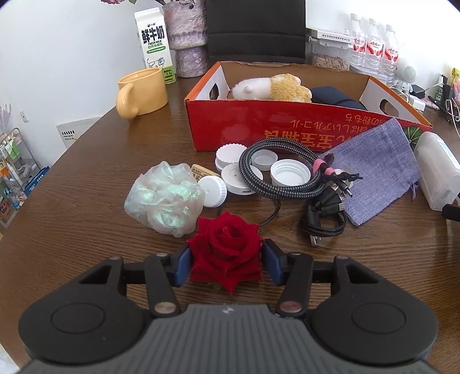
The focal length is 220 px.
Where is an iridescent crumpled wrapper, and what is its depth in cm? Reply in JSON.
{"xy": [164, 198], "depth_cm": 15.3}
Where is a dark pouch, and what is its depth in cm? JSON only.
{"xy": [336, 96], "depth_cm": 29.3}
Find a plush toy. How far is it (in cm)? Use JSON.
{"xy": [273, 88], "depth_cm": 31.6}
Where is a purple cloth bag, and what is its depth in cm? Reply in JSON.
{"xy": [376, 173], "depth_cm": 21.5}
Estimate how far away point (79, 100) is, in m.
0.770
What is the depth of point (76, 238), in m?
0.185
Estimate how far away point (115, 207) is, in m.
0.213
